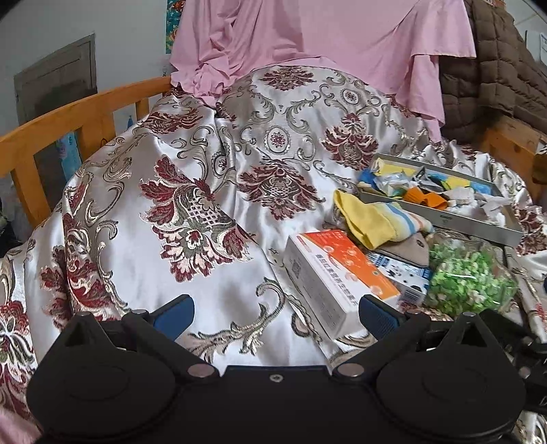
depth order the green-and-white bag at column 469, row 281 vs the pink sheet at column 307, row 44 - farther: pink sheet
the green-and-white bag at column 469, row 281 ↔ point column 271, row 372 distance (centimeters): 31.8
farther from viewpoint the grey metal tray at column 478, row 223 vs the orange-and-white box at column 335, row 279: grey metal tray
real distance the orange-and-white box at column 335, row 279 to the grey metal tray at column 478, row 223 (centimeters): 32.8
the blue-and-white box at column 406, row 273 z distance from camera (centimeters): 29.7
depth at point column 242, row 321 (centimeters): 21.8
